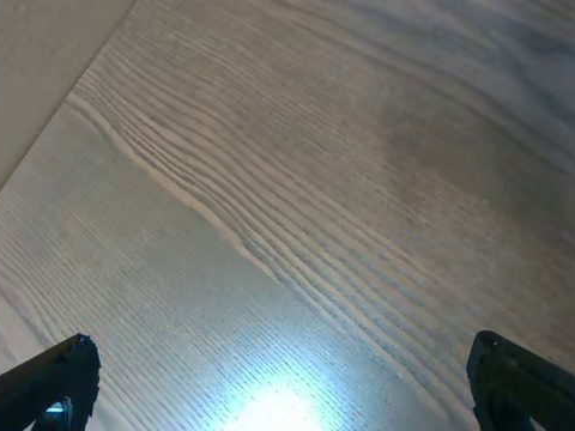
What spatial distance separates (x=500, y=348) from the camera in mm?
84

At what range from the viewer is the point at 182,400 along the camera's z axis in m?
0.324

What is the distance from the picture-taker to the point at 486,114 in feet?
1.000

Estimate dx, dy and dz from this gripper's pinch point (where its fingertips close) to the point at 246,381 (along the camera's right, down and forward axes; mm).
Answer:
(-30, 101, 220)

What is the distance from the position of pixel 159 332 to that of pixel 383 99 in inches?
10.92

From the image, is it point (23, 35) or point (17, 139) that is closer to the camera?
point (23, 35)

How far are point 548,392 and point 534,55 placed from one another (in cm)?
31.5

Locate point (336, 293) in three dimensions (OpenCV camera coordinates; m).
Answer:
(0.038, 0.062, 0.309)

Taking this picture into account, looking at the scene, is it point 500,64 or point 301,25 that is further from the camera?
point 301,25

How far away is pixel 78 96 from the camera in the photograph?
40.3 centimetres

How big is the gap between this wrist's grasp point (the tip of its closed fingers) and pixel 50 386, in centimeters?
4.7

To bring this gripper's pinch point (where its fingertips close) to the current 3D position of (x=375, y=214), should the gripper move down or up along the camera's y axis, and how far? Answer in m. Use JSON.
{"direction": "up", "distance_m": 0.034}

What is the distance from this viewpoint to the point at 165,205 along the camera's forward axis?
0.358 m

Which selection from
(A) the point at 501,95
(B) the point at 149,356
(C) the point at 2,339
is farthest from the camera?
(C) the point at 2,339

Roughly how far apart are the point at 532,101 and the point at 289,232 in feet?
0.695

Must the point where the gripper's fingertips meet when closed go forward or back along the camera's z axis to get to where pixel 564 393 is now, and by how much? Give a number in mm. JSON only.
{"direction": "back", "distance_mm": 29}

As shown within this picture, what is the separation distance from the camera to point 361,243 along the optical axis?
311mm

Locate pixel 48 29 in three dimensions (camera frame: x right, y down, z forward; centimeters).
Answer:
(-23.1, -18.0, 36.6)

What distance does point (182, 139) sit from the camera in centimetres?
36.4

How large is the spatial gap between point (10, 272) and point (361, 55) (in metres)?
0.404

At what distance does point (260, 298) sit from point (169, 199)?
0.413 feet

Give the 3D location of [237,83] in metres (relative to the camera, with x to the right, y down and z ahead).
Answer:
(-0.046, -0.123, 0.360)

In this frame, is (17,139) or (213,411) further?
(17,139)

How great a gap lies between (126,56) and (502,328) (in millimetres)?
419

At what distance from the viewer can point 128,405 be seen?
1.098ft

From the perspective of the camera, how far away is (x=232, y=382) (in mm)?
317

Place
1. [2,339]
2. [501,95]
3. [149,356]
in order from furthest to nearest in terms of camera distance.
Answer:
[2,339]
[149,356]
[501,95]
